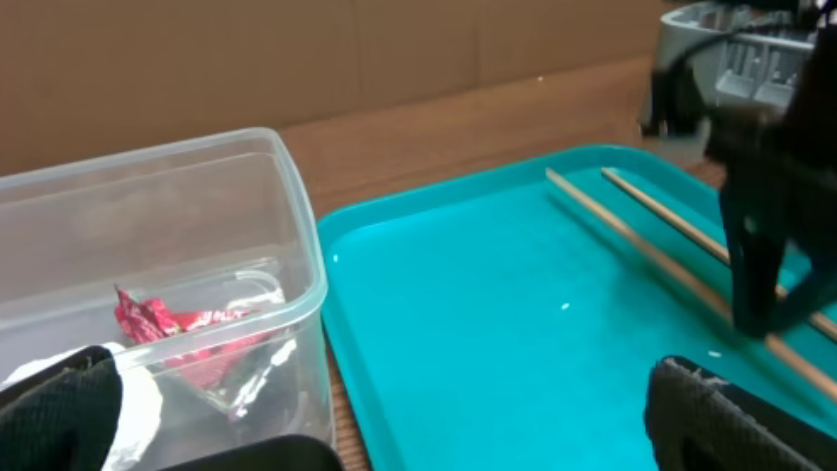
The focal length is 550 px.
1. How long is a straight line from the fingertips to the chopstick at column 815, row 376? Answer in inches.
11.4in
2. State the lateral offset of the teal tray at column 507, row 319 with respect to the gripper tips. Answer in inches.
3.0in to the right
3. Along the gripper's pointing direction, how far is the fingertip plane from the teal tray? Answer in inches.
7.7in
